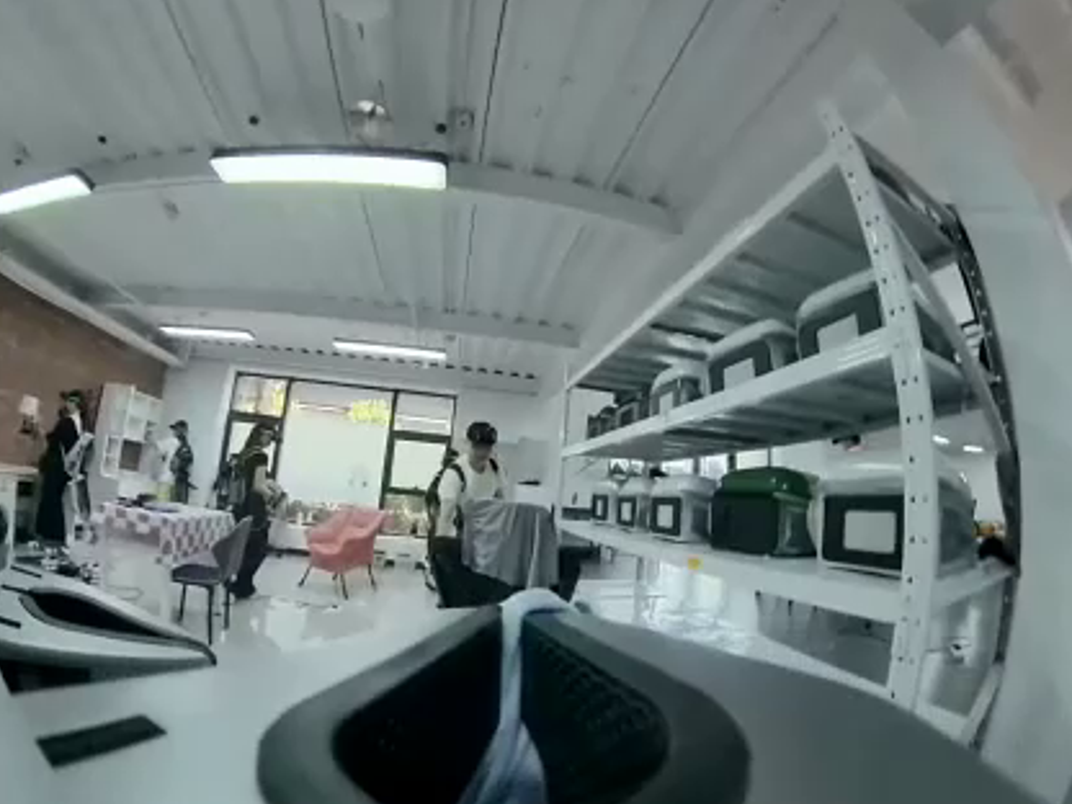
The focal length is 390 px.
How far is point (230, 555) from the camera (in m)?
1.97
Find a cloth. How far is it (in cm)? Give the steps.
Location: (508, 542)
Endpoints: (462, 543), (555, 543)
Size in the image = 555 - 462 = 93 px
Real size ≈ 28.2 cm
Depth = focal length · real size / size in the image = 390 · 28.2 / 93 = 118.3 cm
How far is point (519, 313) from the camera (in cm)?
364.0
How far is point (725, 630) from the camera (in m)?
1.38
